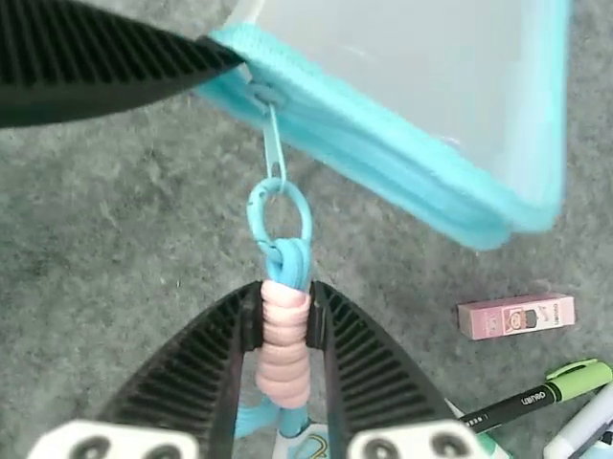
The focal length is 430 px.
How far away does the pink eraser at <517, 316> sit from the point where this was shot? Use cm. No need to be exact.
23 cm

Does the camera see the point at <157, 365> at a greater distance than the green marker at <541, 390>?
No

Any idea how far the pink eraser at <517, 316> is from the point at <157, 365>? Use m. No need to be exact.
0.20 m

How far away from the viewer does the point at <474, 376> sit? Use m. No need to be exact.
0.24 m

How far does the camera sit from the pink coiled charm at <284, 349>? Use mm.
125 mm

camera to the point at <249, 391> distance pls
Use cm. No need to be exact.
22 cm

